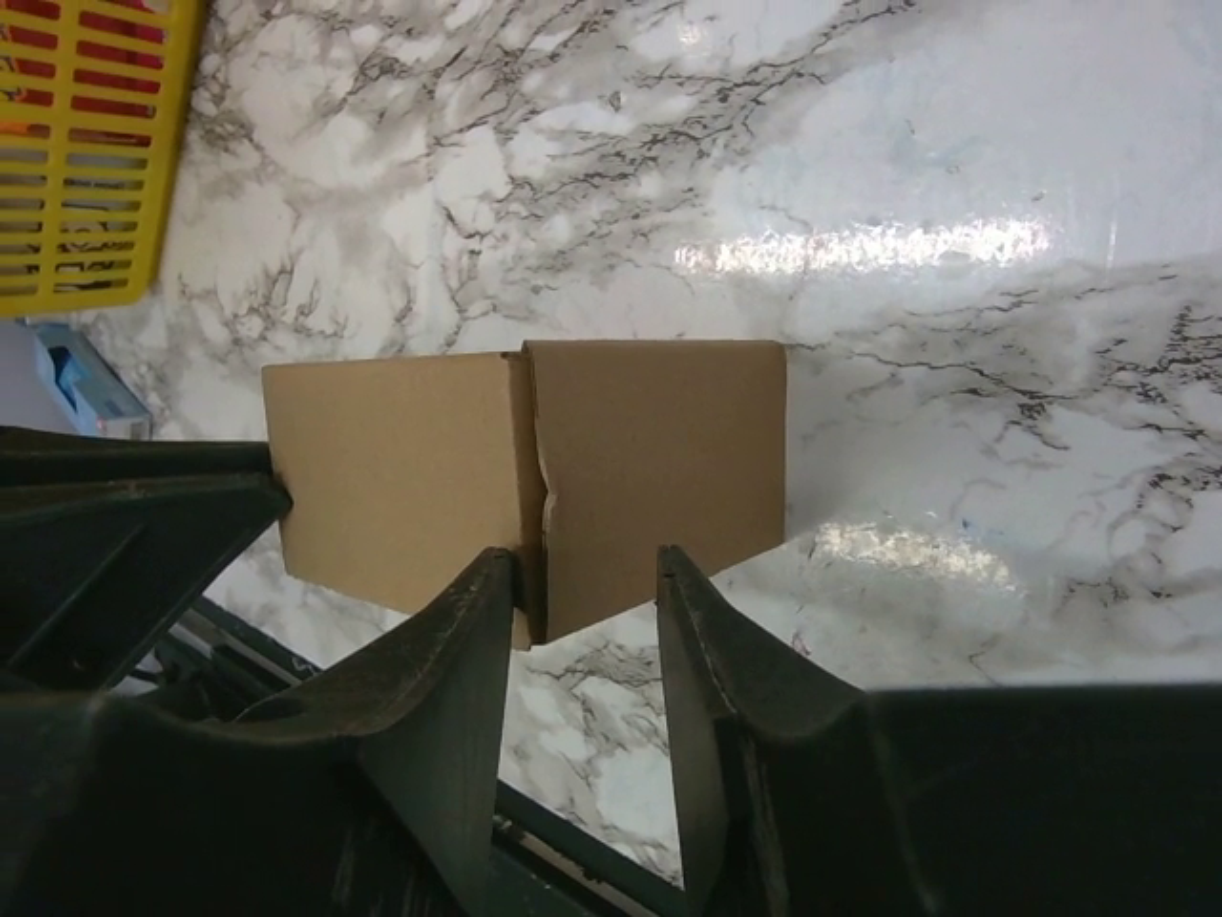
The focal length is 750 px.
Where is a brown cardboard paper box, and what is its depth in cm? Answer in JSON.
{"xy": [569, 453], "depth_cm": 15.1}
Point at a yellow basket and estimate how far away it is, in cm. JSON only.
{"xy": [96, 71], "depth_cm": 38.9}
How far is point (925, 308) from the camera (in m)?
0.19
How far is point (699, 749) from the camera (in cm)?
7.7
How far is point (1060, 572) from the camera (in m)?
0.18
